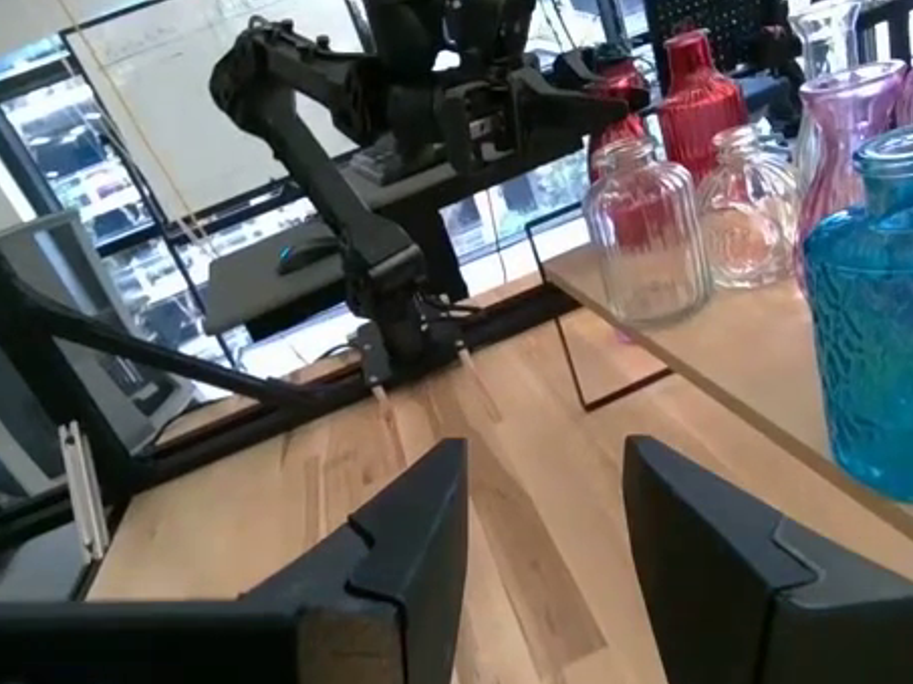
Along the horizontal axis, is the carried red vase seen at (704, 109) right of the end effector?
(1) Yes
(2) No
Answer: (1) Yes
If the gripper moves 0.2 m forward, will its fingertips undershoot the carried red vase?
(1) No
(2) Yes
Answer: (2) Yes
